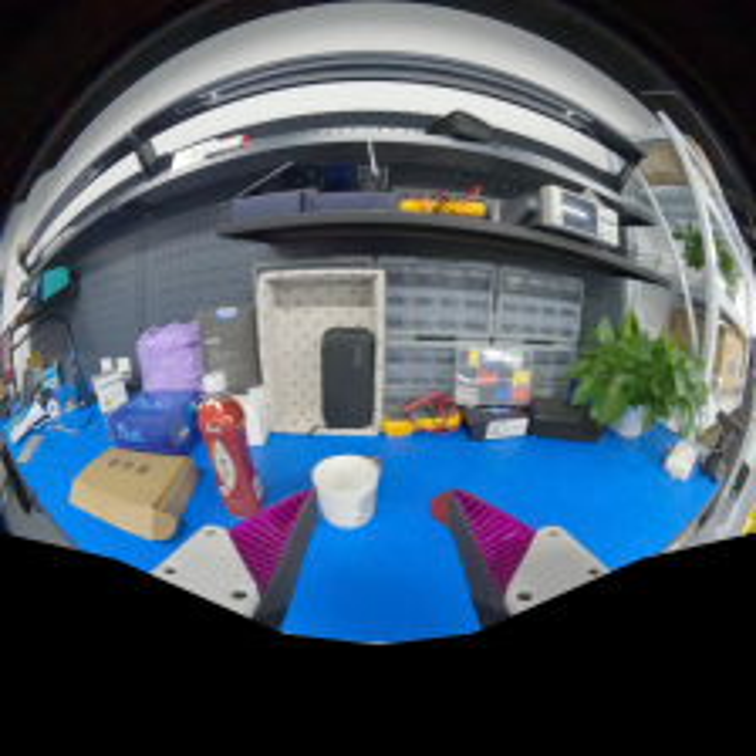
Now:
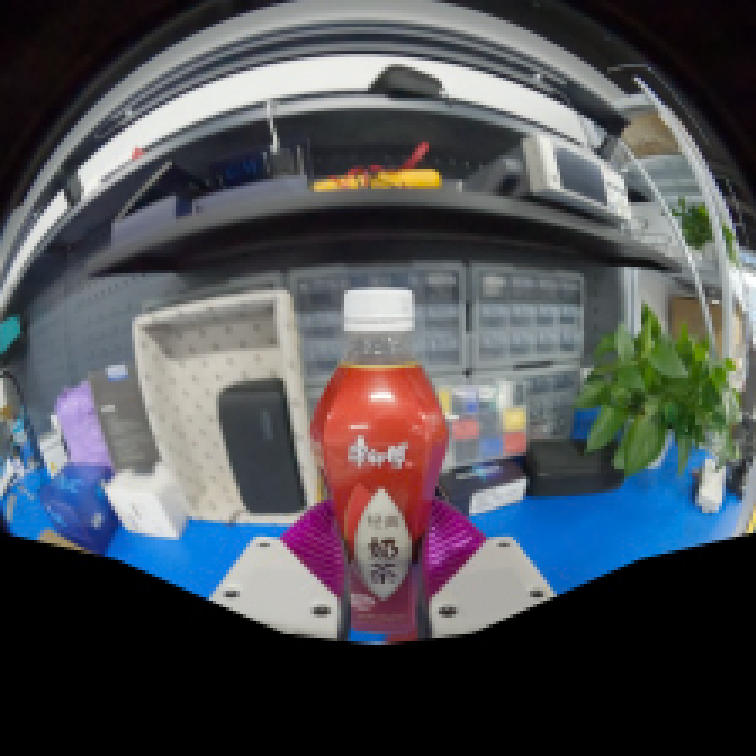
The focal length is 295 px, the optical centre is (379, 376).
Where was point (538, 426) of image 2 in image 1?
[540, 389]
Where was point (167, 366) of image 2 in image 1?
[275, 312]
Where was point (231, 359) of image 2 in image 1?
[329, 312]
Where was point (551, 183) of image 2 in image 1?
[556, 220]
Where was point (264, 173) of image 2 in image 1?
[357, 182]
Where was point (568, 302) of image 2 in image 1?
[569, 299]
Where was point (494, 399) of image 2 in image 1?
[508, 361]
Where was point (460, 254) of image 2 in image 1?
[494, 259]
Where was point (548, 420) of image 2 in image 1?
[548, 386]
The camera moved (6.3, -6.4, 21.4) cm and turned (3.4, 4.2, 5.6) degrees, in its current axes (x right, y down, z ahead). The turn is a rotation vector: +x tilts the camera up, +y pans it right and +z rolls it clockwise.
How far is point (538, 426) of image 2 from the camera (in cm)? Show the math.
In image 1: (540, 389)
Lens distortion: too large to triangulate
Depth by eye ≈ 54.7 cm
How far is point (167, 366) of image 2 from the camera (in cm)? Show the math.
In image 1: (275, 312)
Lens distortion: too large to triangulate
Depth by eye ≈ 39.5 cm
